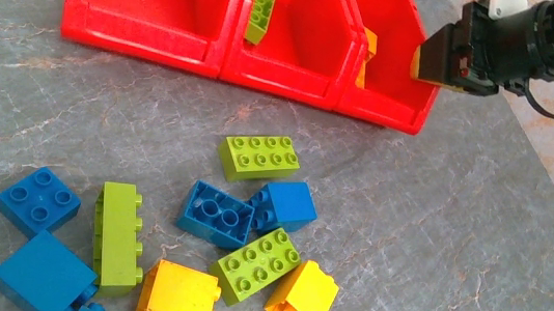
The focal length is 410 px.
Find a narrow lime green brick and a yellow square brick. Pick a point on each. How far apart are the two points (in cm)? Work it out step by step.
Narrow lime green brick: at (116, 249), depth ≈ 23.3 cm
Yellow square brick: at (178, 293), depth ≈ 24.0 cm
Difference in the image plane ≈ 4.4 cm
Depth difference = 24.0 - 23.3 = 0.7 cm
Straight-line distance = √(difference in the image plane² + depth difference²) = √(4.4² + 0.7²) = 4.5 cm
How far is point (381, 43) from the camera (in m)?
0.504
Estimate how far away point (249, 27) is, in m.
0.395
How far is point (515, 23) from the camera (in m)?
0.347
